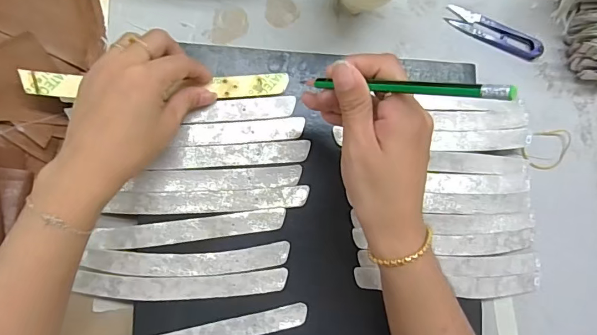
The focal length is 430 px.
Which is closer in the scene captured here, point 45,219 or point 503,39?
point 45,219

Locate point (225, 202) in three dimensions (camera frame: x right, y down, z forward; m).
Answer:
(-0.063, 0.031, 0.363)

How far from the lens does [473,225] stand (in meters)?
0.391

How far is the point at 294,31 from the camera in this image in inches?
16.10

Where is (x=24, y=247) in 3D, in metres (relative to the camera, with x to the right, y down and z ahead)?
(-0.178, 0.052, 0.273)

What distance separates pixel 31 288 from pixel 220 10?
27.7cm

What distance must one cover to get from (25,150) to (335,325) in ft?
0.998

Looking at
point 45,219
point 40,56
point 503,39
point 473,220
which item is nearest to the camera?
point 45,219

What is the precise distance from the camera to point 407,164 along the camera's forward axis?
26.8 centimetres

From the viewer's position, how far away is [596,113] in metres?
0.445

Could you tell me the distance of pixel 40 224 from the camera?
0.903 feet

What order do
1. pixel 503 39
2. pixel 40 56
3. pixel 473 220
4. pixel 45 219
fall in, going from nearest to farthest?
pixel 45 219, pixel 40 56, pixel 473 220, pixel 503 39

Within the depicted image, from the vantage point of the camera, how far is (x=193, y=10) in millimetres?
398

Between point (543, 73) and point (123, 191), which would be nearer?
point (123, 191)

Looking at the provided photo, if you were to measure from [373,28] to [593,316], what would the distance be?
362 millimetres

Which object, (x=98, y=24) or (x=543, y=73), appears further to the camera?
(x=543, y=73)

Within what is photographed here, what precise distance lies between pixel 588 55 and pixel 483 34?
0.319 feet

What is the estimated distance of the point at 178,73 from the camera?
1.031ft

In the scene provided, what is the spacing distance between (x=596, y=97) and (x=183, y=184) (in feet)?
1.386

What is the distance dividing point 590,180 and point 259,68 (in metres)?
0.351

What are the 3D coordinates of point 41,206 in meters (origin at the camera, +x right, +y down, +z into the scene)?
(-0.169, 0.026, 0.279)

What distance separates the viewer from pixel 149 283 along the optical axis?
0.349 metres

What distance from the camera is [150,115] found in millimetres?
295
